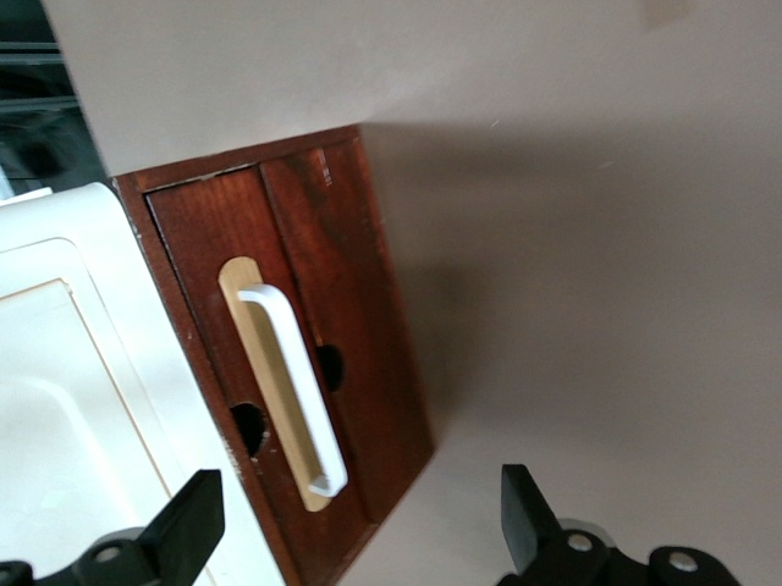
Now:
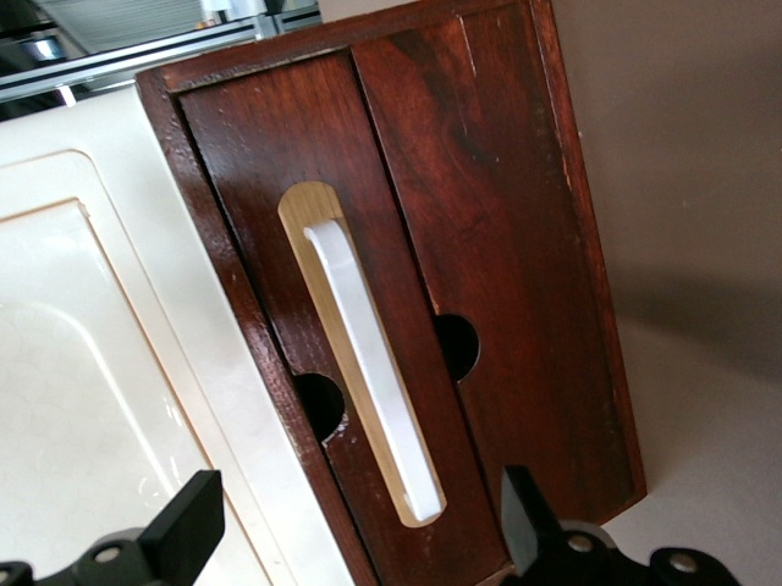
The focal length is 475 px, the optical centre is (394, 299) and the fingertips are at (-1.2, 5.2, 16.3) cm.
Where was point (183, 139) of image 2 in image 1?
[151, 228]
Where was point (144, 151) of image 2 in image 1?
[120, 238]
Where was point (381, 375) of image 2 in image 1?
[309, 391]
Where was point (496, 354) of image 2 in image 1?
[354, 369]
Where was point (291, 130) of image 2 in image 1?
[224, 220]
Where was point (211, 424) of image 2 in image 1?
[170, 458]
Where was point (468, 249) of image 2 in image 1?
[334, 298]
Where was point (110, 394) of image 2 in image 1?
[87, 449]
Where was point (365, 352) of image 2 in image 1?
[299, 375]
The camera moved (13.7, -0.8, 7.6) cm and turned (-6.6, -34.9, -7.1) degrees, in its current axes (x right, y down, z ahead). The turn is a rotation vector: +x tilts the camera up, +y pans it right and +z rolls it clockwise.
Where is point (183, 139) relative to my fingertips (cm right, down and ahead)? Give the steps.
Same point in image 1: (151, 228)
Lens distortion: small
Without the rotation = (151, 228) rotated by (6.6, 34.9, 7.1) degrees = (470, 169)
Shift in x = 470 - 183 = 287 px
Pixels from centre = 470 - 394 = 76 px
Depth = (focal length * move right - pixels from centre * move ahead) / shift = (475 * 13.7 - 76 * 7.6) / 287 = (6507.5 - 577.6) / 287 = 5929.9 / 287 = 20.7 cm
Right of the camera = (x - centre x) * depth / focal length = (183 - 394) * 20.7 / 475 = -9.2 cm
Down from the camera = (y - centre y) * depth / focal length = (139 - 299) * 20.7 / 475 = -7.0 cm
Offset = (right, down, depth) - fingertips = (-9.2, -7.0, 20.7) - (-1.2, 5.2, 16.3) = (-8.0, -12.2, 4.4) cm
Between the fingers? no
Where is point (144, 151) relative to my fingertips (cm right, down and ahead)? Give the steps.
Same point in image 1: (120, 238)
Lens distortion: small
Without the rotation = (120, 238) rotated by (6.6, 34.9, 7.1) degrees = (444, 178)
Shift in x = 444 - 144 = 300 px
Pixels from centre = 444 - 394 = 50 px
Depth = (focal length * move right - pixels from centre * move ahead) / shift = (475 * 13.7 - 50 * 7.6) / 300 = (6507.5 - 380) / 300 = 6127.5 / 300 = 20.4 cm
Right of the camera = (x - centre x) * depth / focal length = (144 - 394) * 20.4 / 475 = -10.7 cm
Down from the camera = (y - centre y) * depth / focal length = (151 - 299) * 20.4 / 475 = -6.4 cm
Offset = (right, down, depth) - fingertips = (-10.7, -6.4, 20.4) - (-1.2, 5.2, 16.3) = (-9.5, -11.6, 4.1) cm
Between the fingers? no
